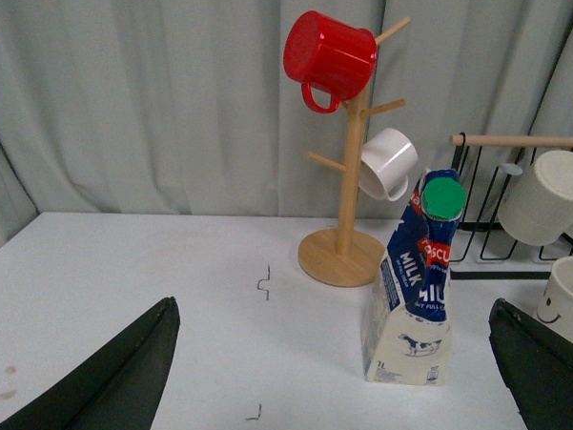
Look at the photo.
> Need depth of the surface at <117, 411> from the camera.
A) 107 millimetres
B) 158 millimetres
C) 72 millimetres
C) 72 millimetres
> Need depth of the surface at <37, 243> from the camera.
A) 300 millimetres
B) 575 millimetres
B) 575 millimetres
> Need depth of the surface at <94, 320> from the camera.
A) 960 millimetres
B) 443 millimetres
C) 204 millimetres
B) 443 millimetres
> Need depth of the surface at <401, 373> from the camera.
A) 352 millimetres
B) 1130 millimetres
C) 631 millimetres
A) 352 millimetres
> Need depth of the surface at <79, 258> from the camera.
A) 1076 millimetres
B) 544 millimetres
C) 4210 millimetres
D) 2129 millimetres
B) 544 millimetres
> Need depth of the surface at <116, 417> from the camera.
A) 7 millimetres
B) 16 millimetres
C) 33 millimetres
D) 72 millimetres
D) 72 millimetres
